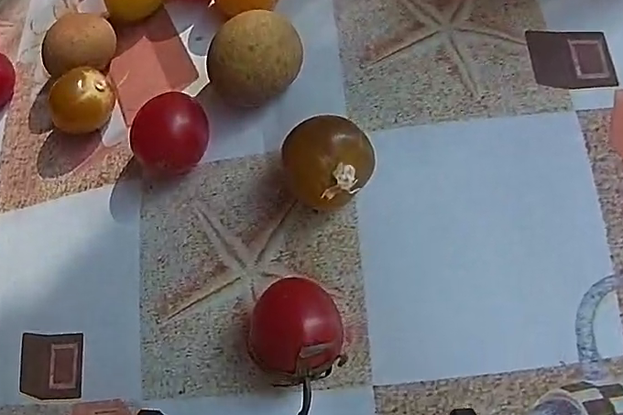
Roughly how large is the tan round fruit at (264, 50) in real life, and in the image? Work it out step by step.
Actual size ≈ 2.6 cm
Edge pixels: (209, 79), (298, 34)
Size in pixels = √((298 - 209)² + (79 - 34)²) = 100 px
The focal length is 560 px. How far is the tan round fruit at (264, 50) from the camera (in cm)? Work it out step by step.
Distance = focal length · actual size / size in pixels = 560 · 2.6 / 100 = 14.6 cm
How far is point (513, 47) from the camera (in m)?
0.14
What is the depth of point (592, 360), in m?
0.12
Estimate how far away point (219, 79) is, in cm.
14.3
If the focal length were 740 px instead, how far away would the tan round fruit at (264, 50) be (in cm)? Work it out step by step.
Distance = focal length · actual size / size in pixels = 740 · 2.6 / 100 = 19.2 cm
